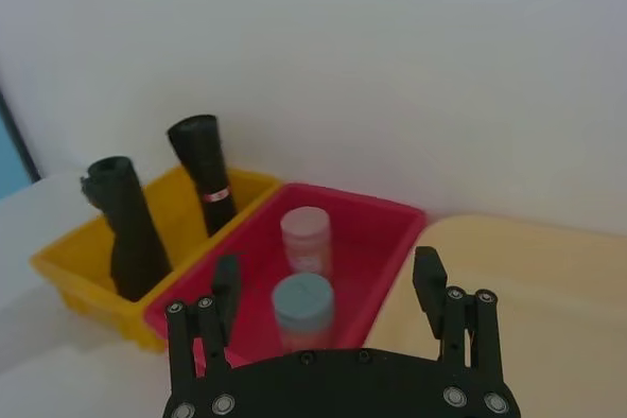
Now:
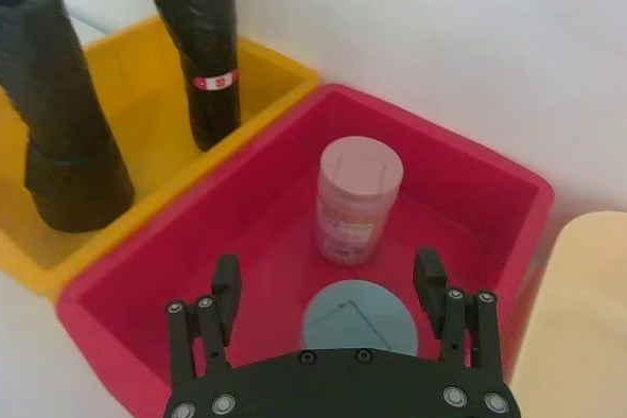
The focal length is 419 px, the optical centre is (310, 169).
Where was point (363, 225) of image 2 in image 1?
[313, 257]
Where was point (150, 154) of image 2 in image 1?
[180, 252]
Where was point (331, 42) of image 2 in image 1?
[283, 159]
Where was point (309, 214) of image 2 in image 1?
[288, 267]
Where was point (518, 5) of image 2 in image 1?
[369, 118]
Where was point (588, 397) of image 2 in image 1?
hidden
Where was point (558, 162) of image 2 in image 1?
[426, 198]
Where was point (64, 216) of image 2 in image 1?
[133, 292]
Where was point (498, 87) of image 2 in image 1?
[378, 163]
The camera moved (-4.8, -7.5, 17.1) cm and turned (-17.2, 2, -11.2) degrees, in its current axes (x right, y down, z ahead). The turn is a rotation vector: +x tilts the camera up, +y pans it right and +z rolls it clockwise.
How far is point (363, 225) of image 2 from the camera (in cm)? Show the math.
Same point in image 1: (313, 257)
Lens distortion: small
Corrected for the turn = (313, 257) rotated by (17.2, -2, 11.2) degrees = (294, 128)
Disparity in y = 128 - 225 = -97 px
Pixels from centre = 128 - 169 = -41 px
Depth = (focal length * move down - pixels from centre * move ahead) / disparity = (419 * (-7.5) - (-41) * 17.1) / (-97) = (-3142.5 - (-701.1)) / (-97) = -2441.4 / (-97) = 25.2 cm
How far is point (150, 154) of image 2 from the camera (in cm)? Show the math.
Same point in image 1: (180, 252)
Lens distortion: small
Corrected for the turn = (180, 252) rotated by (17.2, -2, 11.2) degrees = (163, 98)
Disparity in y = 98 - 154 = -56 px
Pixels from centre = 98 - 169 = -71 px
Depth = (focal length * move down - pixels from centre * move ahead) / disparity = (419 * (-7.5) - (-71) * 17.1) / (-56) = (-3142.5 - (-1214.1)) / (-56) = -1928.4 / (-56) = 34.4 cm
